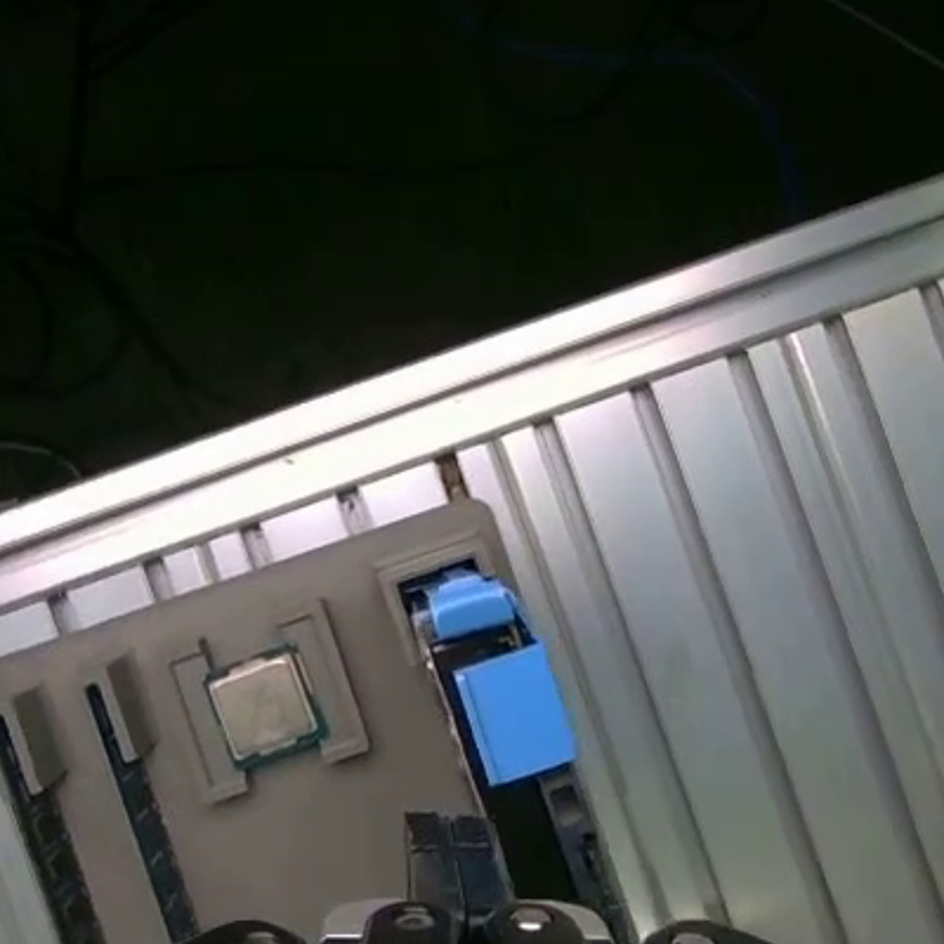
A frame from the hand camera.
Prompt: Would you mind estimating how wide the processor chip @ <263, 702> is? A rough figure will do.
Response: ~0.03 m

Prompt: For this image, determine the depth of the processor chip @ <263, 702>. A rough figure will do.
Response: ~0.34 m

